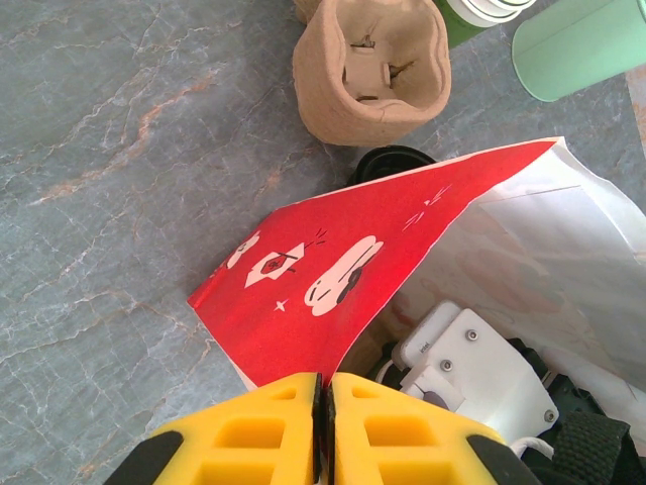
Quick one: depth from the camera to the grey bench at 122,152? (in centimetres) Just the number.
31.3
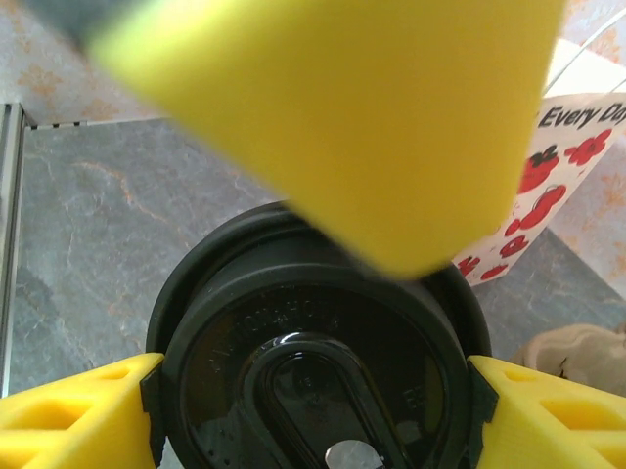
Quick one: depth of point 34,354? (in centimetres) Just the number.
35.6
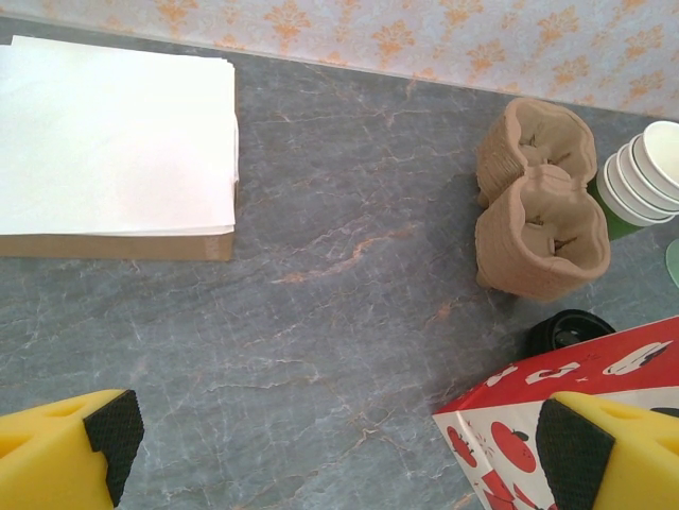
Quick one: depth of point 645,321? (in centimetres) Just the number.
51.0
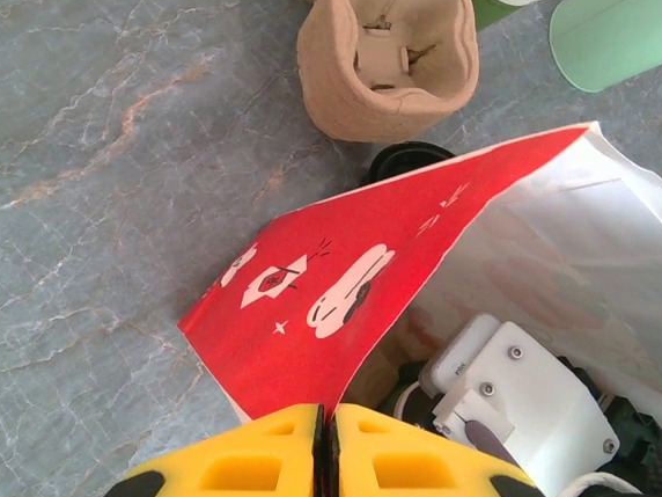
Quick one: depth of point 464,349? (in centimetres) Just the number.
18.5
